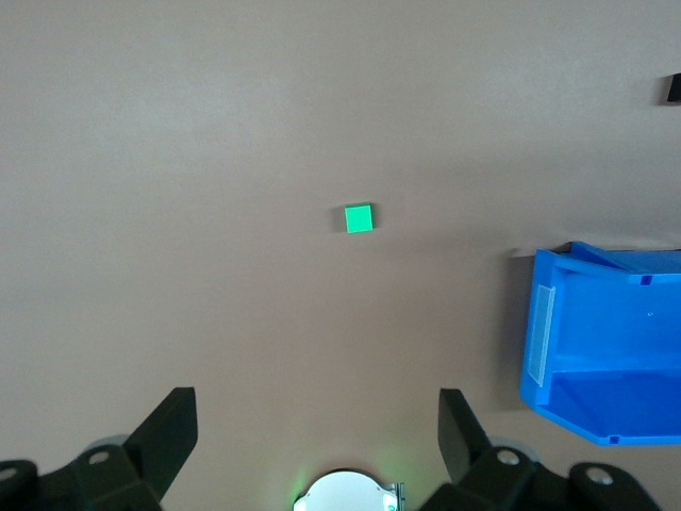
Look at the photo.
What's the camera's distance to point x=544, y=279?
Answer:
58.1 cm
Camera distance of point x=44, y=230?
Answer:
60.5 cm
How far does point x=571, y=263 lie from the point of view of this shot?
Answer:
53.5 cm
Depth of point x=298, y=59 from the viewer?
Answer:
54.5 cm
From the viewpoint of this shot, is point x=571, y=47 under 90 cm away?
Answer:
Yep
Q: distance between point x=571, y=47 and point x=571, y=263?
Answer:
28.8 cm
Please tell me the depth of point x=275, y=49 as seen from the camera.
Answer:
54.1 cm
